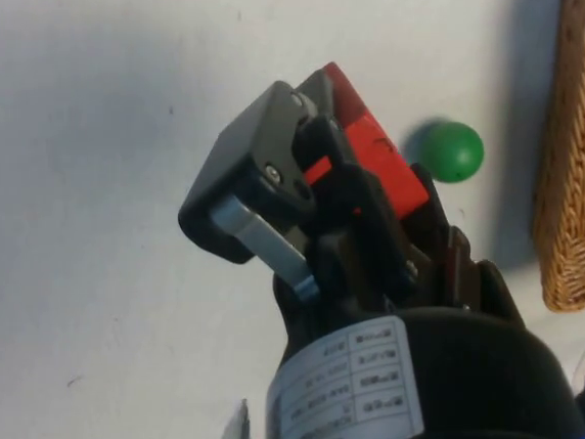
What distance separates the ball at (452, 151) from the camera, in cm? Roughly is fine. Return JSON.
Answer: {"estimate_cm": 43}
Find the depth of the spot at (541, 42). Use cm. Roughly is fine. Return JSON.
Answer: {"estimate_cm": 43}
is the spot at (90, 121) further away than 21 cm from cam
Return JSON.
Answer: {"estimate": true}
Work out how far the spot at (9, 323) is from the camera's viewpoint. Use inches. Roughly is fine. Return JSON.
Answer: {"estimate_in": 17}
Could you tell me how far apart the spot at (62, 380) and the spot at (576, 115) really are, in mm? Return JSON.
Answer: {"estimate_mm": 425}
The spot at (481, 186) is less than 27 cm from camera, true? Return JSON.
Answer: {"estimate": false}
